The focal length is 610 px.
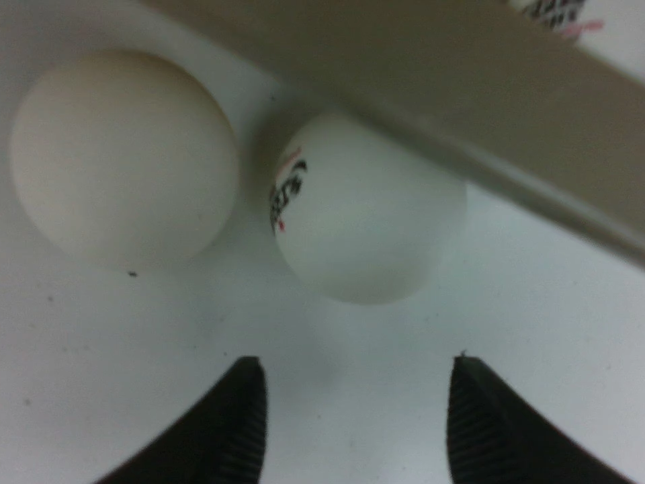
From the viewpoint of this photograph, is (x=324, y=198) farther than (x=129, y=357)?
No

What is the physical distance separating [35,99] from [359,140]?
57mm

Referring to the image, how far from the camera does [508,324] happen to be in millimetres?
153

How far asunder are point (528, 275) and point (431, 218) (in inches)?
2.20

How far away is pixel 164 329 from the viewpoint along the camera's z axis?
0.14 meters

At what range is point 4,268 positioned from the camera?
13.4cm

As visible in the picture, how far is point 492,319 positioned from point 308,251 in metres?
0.06

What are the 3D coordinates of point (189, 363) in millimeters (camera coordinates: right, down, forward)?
(-30, 28, 140)

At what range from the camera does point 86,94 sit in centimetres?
10.5

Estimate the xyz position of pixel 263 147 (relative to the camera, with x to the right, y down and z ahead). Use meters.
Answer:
(-0.014, -0.022, 0.144)

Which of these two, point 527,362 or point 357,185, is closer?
point 357,185

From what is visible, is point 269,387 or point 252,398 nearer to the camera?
point 252,398

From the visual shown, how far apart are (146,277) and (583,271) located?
0.11 metres

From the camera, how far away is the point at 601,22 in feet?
0.36

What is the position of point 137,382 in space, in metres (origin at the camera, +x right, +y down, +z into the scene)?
(-0.041, 0.032, 0.138)

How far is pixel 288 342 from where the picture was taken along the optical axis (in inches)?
5.67

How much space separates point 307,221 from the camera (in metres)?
0.11

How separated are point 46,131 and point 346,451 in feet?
0.31

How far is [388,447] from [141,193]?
8.4 cm

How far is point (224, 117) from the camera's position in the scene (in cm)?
11.9

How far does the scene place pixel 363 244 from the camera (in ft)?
0.36
